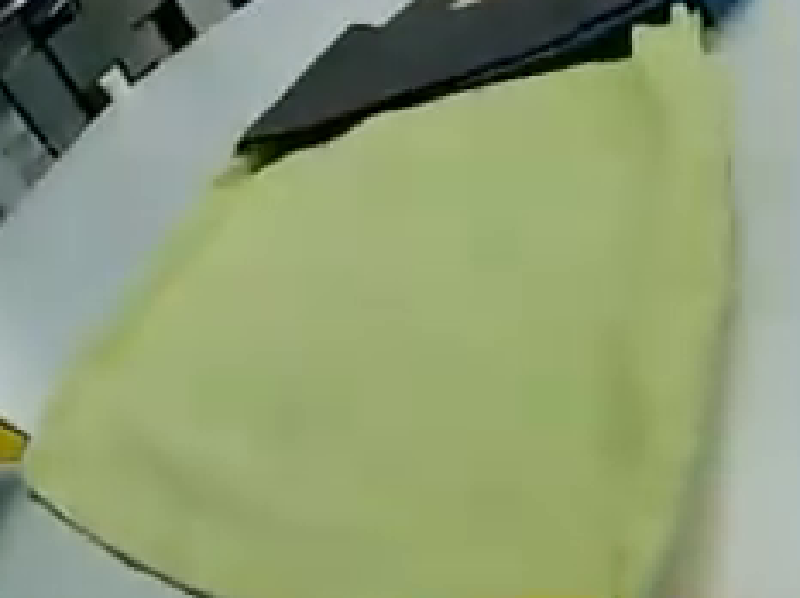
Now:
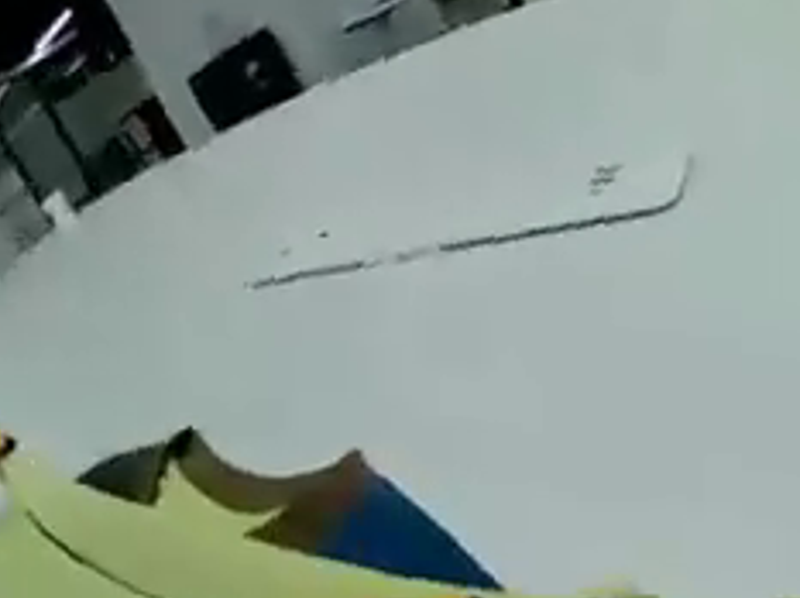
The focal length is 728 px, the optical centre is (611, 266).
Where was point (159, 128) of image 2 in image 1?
[173, 26]
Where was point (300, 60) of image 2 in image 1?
out of view
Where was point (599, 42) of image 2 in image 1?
out of view
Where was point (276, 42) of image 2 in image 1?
out of view
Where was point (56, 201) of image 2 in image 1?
[112, 67]
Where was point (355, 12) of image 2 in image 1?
out of view
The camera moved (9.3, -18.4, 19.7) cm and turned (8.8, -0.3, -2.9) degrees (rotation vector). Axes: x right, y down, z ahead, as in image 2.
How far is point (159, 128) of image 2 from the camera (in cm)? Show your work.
In image 1: (173, 26)
Lens distortion: too large to triangulate
Depth ≈ 303.6 cm
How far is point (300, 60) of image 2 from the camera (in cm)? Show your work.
In image 1: out of view, so can't triangulate
Depth ≈ 255.4 cm
